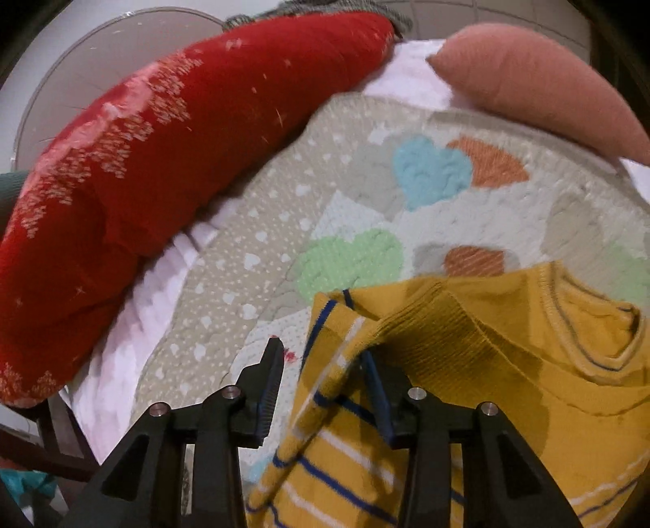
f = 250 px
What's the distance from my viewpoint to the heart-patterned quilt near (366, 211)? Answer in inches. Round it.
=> 9 inches
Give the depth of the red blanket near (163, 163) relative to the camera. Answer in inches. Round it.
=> 8 inches
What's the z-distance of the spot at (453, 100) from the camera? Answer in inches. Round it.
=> 12 inches
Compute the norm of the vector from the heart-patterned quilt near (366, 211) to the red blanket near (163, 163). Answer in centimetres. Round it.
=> 21 centimetres
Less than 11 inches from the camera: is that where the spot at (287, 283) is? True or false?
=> true
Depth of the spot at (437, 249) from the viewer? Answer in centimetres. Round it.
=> 18 centimetres
